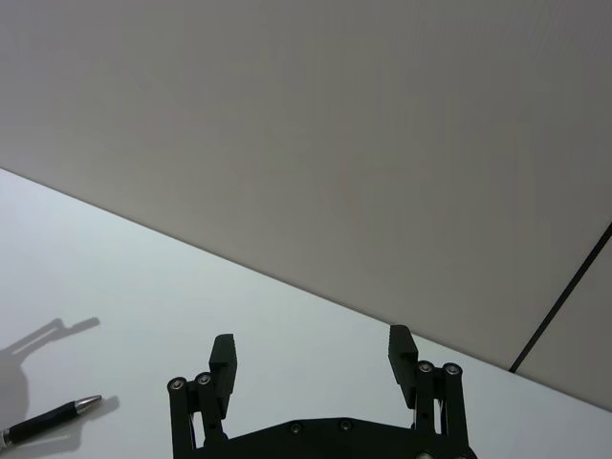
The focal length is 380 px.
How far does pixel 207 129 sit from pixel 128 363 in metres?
0.208

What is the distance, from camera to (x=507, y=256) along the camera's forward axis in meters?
0.256

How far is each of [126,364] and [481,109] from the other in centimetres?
32.4

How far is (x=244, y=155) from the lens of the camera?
0.319 meters

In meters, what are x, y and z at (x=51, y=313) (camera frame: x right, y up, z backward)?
(-0.236, -0.078, -0.348)

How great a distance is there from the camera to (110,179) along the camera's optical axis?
16.95 inches

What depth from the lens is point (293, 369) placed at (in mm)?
312

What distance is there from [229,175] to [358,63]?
0.158m

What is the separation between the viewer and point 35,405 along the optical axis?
0.288 metres

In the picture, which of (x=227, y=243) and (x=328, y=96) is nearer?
(x=328, y=96)

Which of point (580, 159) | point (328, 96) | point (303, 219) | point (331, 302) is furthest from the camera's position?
point (331, 302)

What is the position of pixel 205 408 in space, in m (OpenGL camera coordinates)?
(-0.036, -0.065, -0.135)

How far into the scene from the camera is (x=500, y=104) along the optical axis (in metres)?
0.208

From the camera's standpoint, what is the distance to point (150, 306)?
356mm

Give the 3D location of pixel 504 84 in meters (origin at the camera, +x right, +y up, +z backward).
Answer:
(0.108, 0.078, -0.201)

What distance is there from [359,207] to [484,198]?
9.0 centimetres

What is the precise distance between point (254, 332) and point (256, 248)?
0.083m

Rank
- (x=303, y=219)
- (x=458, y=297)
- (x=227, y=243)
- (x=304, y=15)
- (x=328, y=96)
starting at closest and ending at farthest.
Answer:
(x=304, y=15) < (x=328, y=96) < (x=458, y=297) < (x=303, y=219) < (x=227, y=243)

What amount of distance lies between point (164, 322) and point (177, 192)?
0.132 metres

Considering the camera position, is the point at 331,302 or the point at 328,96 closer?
the point at 328,96

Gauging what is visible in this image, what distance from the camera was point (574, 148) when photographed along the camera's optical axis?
0.665 ft

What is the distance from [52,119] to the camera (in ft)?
1.374

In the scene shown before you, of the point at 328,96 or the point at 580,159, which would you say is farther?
the point at 328,96
